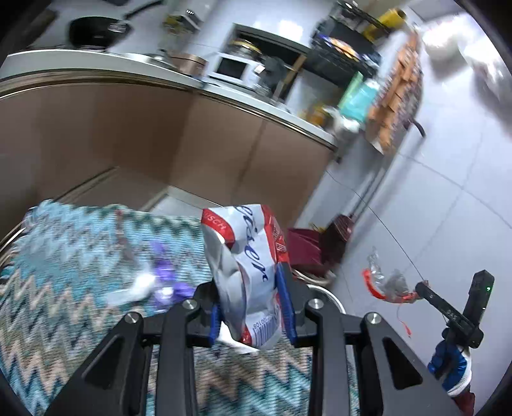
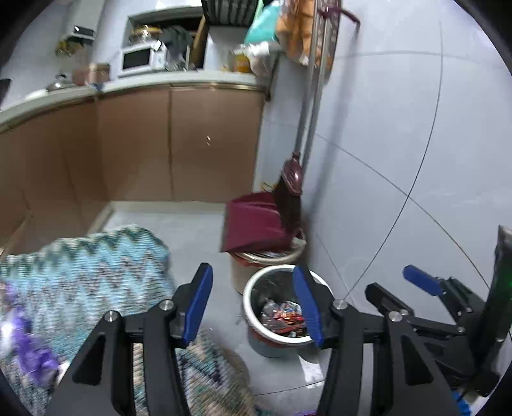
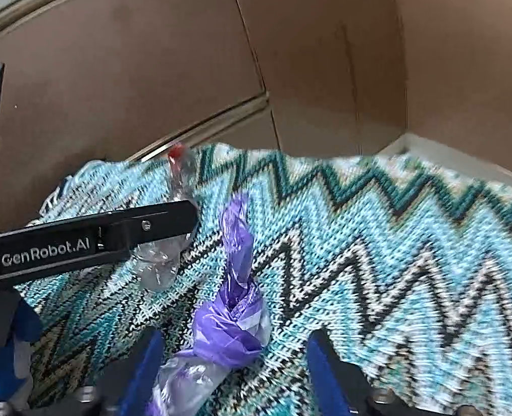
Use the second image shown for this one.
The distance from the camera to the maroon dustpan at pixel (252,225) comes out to 640 millimetres.
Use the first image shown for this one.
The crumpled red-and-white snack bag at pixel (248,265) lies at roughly 95 millimetres from the camera.
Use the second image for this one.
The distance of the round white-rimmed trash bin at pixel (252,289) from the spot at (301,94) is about 733 millimetres.
